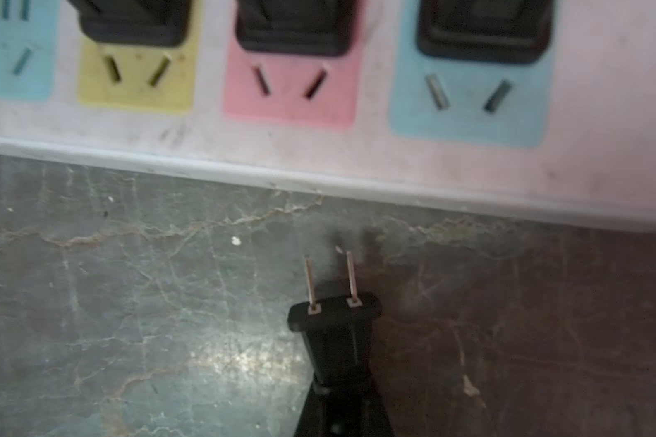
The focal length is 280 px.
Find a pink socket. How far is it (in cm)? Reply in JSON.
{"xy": [289, 89], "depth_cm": 7.0}
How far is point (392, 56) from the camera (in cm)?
6.6
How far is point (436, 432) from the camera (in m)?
0.095
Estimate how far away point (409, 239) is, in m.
0.095
